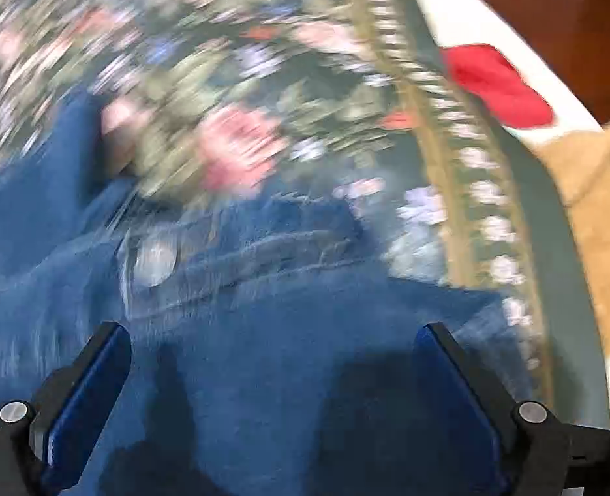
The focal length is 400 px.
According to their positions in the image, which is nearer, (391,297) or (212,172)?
(391,297)

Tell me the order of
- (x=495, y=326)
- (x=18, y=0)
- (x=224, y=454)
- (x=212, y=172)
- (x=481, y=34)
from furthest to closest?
1. (x=18, y=0)
2. (x=481, y=34)
3. (x=212, y=172)
4. (x=495, y=326)
5. (x=224, y=454)

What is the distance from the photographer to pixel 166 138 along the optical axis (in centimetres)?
19.8

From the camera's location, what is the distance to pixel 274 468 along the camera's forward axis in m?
0.11

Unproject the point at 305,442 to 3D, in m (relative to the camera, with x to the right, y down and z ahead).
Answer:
(0.001, 0.061, 0.116)

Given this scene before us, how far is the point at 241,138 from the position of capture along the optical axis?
0.20m

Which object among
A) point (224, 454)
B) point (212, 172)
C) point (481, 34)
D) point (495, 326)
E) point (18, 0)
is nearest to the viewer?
point (224, 454)

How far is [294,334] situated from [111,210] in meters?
0.09

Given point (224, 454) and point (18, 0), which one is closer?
point (224, 454)

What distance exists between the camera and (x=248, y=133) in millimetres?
206

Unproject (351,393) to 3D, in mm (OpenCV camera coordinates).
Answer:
(15, 46, 122)

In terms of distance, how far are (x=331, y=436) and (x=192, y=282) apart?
69mm

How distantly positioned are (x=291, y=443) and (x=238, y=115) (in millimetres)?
166

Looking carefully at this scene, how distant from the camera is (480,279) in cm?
15.8

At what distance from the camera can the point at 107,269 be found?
13.8cm

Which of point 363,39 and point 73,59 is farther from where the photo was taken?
point 363,39

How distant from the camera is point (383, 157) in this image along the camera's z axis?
18.8 cm

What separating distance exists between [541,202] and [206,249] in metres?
0.15

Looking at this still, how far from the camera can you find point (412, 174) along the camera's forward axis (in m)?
0.18

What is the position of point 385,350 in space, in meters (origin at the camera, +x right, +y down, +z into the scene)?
(0.027, 0.034, 0.129)

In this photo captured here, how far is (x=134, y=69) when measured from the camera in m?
0.21

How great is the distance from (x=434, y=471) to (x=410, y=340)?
46mm

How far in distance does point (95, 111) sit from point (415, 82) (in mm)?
180
